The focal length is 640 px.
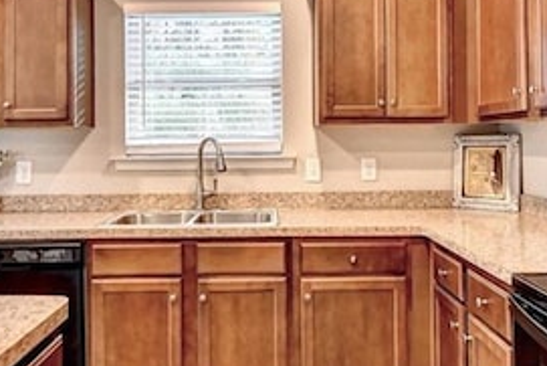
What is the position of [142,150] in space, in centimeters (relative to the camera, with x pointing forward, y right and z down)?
(351, -73, -18)

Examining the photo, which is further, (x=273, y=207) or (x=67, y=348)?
(x=273, y=207)

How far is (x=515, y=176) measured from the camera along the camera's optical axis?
3.25 meters

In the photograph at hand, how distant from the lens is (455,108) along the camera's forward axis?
3.22 meters

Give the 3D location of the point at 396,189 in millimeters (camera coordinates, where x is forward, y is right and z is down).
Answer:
(3584, 683, 26)

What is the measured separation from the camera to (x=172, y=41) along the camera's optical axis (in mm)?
3514

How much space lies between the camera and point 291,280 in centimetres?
292

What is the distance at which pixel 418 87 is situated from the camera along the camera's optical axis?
3202mm

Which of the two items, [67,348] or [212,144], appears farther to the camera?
[212,144]

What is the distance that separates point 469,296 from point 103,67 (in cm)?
228

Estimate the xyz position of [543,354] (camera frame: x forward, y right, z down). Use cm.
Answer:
(165, 68, 43)

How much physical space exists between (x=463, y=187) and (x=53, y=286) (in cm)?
215

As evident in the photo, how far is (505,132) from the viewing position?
3.42 metres

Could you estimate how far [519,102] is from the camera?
2561 millimetres

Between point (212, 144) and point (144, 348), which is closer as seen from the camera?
point (144, 348)

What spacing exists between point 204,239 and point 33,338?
158 cm

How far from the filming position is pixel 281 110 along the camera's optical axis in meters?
3.54

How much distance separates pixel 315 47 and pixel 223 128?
0.68 metres

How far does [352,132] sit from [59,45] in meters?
1.61

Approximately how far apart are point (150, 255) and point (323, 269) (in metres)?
0.78

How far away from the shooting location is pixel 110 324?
290 centimetres
